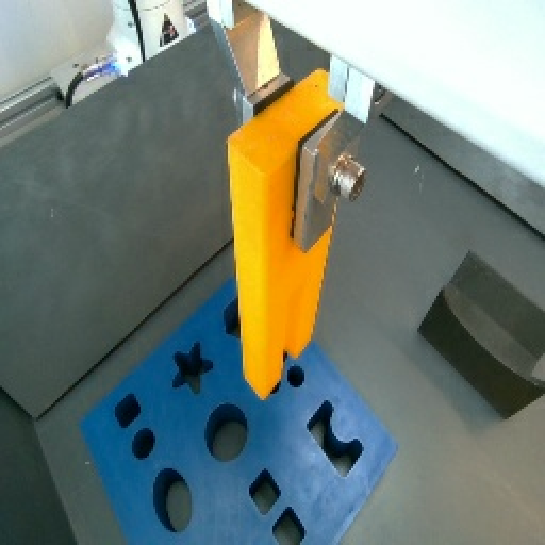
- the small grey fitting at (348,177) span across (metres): 0.012
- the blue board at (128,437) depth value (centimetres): 33.0
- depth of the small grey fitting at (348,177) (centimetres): 11.4
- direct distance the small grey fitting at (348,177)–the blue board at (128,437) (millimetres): 309
